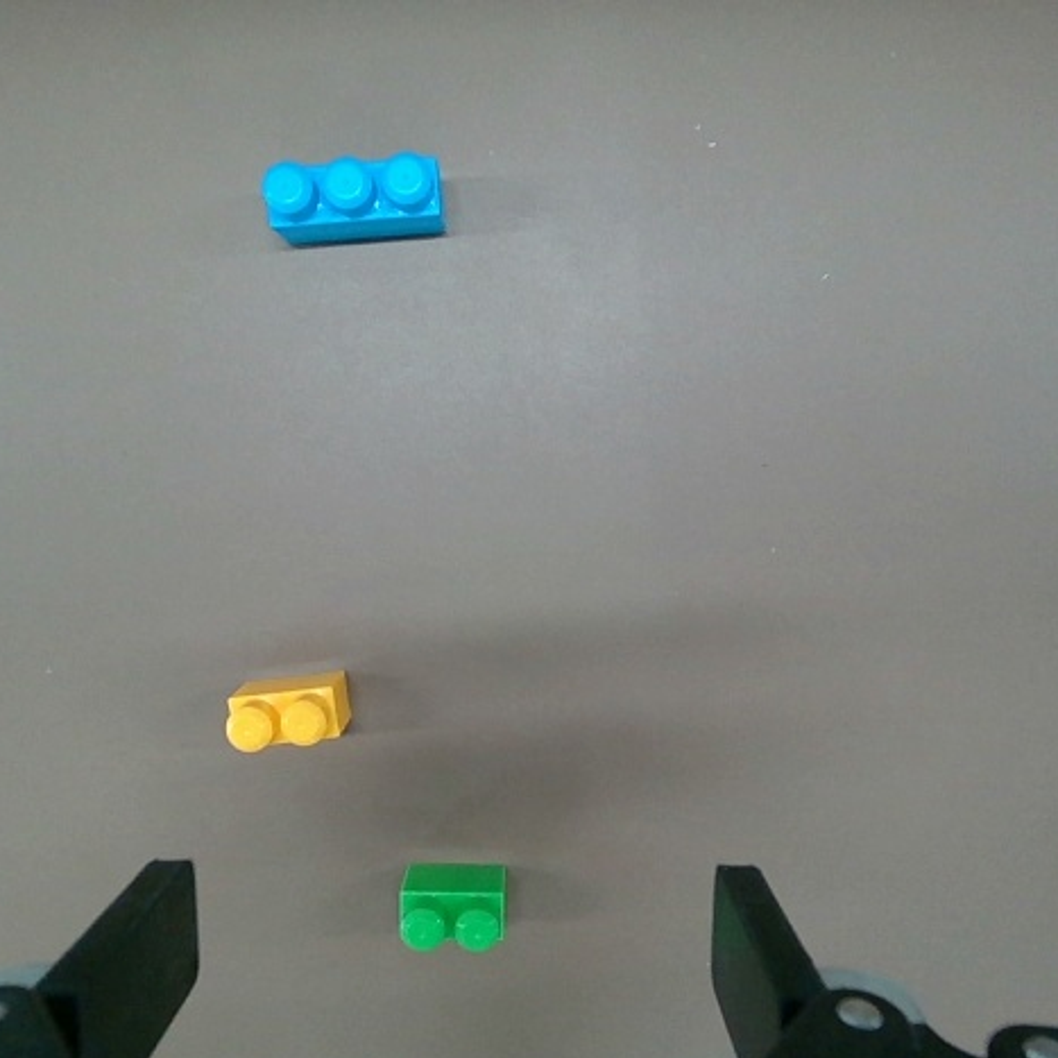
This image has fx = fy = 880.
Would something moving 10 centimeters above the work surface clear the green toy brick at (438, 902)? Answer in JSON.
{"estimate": true}
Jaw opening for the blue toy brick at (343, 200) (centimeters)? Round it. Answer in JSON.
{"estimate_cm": 4}
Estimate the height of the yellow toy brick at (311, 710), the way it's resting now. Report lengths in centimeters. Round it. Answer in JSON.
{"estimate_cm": 6}
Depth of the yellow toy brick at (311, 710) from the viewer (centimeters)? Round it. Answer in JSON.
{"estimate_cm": 50}
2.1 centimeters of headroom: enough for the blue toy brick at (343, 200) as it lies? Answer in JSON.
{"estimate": false}
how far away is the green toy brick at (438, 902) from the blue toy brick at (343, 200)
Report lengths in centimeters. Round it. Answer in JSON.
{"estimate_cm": 40}
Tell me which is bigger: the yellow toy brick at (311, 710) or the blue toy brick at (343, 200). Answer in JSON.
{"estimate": "blue toy brick"}
